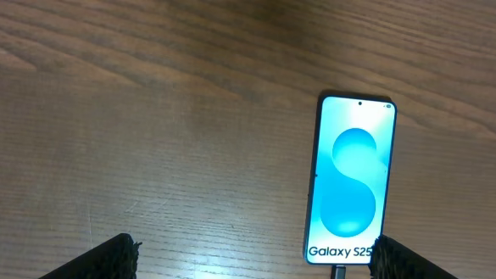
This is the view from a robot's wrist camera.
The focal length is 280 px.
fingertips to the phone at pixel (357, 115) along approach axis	17.0 centimeters
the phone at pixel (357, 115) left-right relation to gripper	right
